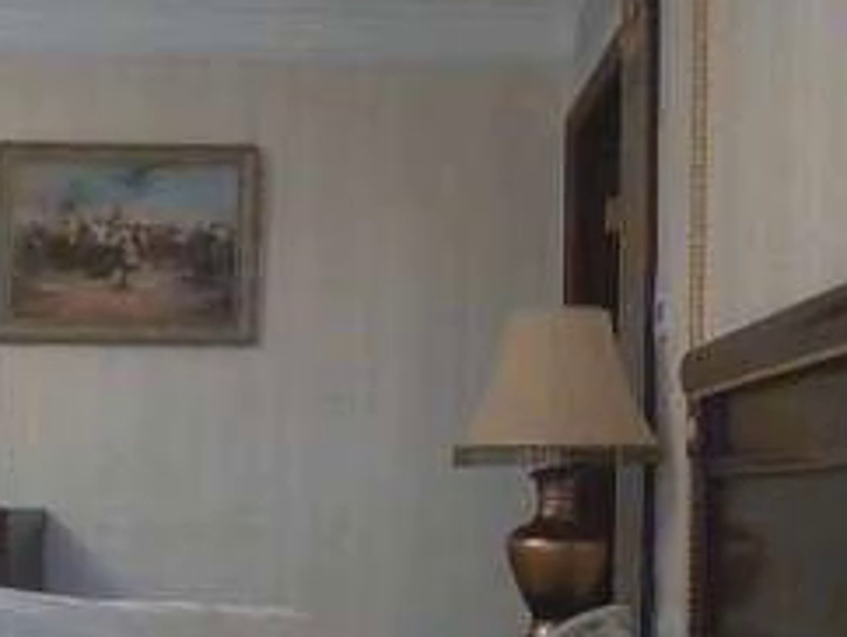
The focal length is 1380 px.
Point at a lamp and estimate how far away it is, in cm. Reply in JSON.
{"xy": [561, 411], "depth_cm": 267.0}
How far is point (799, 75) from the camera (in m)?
2.015
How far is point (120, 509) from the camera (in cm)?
403.7
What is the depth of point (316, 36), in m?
4.106
